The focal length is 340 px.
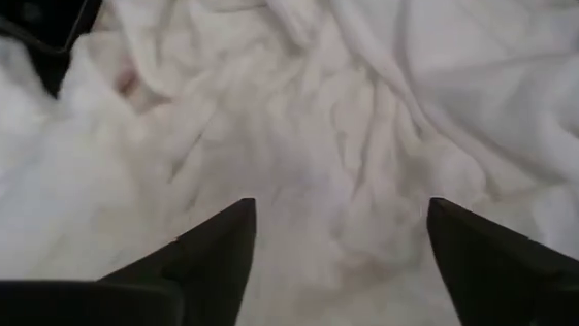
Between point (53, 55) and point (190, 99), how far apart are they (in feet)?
0.24

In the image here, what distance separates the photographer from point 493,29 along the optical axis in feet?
0.50

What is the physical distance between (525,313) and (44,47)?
0.21 metres

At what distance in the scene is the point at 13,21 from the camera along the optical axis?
15.0 cm

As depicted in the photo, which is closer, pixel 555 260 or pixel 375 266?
pixel 555 260

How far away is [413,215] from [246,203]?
83mm

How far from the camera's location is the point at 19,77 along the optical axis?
15.5cm

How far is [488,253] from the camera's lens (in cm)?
7.2

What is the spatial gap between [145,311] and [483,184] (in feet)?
0.49

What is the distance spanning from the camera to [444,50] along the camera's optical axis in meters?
0.15

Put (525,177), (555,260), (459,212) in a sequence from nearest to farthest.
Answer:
1. (555,260)
2. (459,212)
3. (525,177)

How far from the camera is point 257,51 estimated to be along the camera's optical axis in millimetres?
167

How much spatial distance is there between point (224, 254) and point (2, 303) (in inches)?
1.77

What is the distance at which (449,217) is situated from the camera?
8.8cm

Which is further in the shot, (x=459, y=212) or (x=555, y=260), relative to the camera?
(x=459, y=212)

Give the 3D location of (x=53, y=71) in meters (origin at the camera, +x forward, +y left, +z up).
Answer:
(0.173, 0.120, 0.046)

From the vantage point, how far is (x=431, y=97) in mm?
154

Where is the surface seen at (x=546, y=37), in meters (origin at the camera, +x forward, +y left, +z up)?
(0.151, -0.123, 0.060)

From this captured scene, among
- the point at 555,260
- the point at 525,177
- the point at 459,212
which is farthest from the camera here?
the point at 525,177

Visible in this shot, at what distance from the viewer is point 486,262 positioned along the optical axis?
7.3 cm

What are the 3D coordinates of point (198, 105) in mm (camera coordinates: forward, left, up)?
(163, 44, 28)

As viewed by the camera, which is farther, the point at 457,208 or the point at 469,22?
the point at 469,22

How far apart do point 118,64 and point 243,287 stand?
0.433 feet
